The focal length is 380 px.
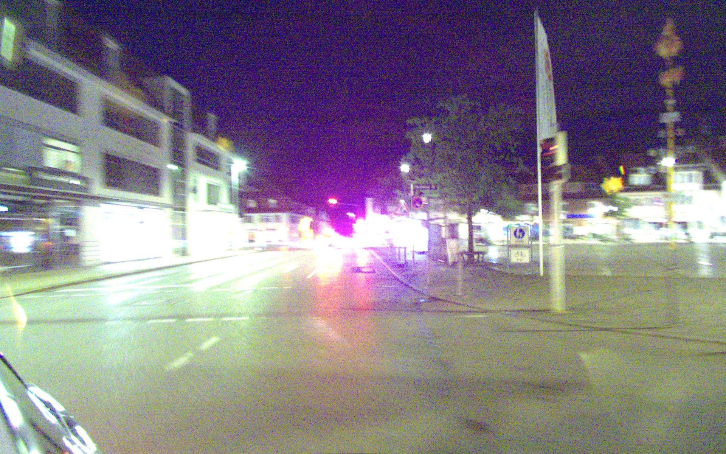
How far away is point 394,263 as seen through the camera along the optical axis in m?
17.6

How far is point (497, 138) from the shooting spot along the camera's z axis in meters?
15.4

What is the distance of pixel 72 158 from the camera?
2143 centimetres

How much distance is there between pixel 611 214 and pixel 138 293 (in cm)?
4690

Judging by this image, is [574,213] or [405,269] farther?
[574,213]

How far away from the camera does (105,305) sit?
866 cm

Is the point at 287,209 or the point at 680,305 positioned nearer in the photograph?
the point at 680,305

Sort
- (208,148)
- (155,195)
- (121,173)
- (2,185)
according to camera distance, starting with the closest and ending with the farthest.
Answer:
1. (2,185)
2. (121,173)
3. (155,195)
4. (208,148)

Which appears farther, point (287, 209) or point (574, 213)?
point (287, 209)

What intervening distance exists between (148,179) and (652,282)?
28331 mm

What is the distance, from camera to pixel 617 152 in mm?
54656

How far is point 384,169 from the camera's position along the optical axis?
6009cm

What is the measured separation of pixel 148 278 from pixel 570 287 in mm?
15211

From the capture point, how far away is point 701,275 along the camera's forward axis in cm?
955

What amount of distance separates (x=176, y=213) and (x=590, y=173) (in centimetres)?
5355

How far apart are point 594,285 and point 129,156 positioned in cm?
2609

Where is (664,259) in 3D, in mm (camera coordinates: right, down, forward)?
(12078, 1283, 14845)

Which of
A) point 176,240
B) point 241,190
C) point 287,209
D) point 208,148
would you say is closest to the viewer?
point 176,240

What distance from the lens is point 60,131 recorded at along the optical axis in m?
18.8

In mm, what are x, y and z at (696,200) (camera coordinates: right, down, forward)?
(43493, -3139, 48395)

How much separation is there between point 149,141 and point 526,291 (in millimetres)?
26737

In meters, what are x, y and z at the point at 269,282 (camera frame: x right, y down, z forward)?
(-2.88, 1.79, 12.39)

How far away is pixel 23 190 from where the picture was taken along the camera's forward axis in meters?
16.2
